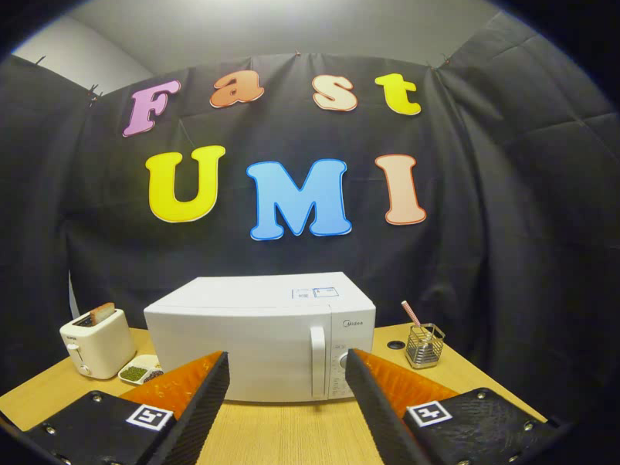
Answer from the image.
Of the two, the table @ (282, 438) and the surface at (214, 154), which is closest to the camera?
The table @ (282, 438).

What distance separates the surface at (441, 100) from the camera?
79.7 centimetres.

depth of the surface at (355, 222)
83.7 centimetres.

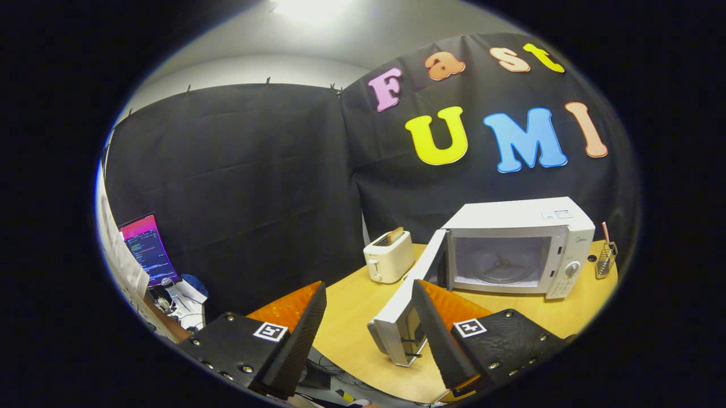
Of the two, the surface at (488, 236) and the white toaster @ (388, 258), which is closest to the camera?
The surface at (488, 236).

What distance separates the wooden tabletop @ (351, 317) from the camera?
47.5 centimetres.

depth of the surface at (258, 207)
78.4 centimetres.

